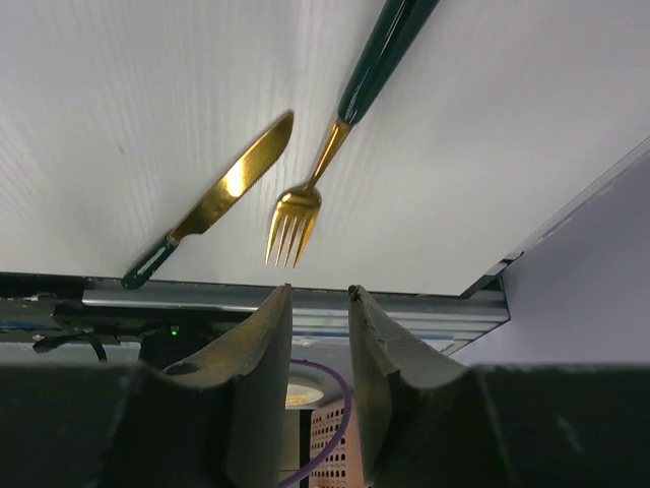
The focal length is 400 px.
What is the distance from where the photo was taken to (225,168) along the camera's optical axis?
0.621ft

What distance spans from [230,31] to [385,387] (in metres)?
0.122

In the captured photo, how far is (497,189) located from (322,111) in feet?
0.353

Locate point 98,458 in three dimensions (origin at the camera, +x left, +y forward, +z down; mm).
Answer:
(17, 30, 16)

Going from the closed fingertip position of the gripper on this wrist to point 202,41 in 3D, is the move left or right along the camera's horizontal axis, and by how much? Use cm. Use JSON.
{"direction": "left", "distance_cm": 4.0}

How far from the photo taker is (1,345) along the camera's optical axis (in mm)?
396

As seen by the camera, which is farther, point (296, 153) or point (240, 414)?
point (296, 153)

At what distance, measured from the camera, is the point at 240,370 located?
0.240 ft

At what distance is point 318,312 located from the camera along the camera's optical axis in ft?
1.184

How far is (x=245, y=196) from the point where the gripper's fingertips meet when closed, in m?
0.083

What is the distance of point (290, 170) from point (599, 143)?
0.144m

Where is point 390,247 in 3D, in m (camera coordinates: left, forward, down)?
(-0.043, 0.260, 0.001)

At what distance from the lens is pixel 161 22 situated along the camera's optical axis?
127 mm

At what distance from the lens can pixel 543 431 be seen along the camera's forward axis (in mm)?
31

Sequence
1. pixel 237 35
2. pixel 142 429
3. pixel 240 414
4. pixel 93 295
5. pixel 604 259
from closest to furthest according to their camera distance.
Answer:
pixel 142 429 → pixel 240 414 → pixel 237 35 → pixel 604 259 → pixel 93 295

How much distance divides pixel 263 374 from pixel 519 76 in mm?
142

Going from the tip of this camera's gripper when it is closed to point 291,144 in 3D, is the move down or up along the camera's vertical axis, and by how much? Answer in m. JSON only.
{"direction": "up", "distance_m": 0.062}

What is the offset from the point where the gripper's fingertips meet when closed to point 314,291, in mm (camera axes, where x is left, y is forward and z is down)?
(8, 202, 24)

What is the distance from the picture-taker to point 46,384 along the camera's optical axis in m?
0.033

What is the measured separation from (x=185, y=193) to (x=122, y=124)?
49 mm

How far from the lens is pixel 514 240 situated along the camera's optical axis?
0.258 m

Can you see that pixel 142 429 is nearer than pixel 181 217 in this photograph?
Yes

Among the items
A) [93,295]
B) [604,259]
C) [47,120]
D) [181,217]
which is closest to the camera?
[47,120]

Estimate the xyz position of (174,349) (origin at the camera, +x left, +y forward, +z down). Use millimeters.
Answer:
(125, 328, 86)

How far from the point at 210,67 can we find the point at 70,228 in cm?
14.9

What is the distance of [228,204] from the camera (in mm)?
209

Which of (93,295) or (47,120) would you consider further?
(93,295)
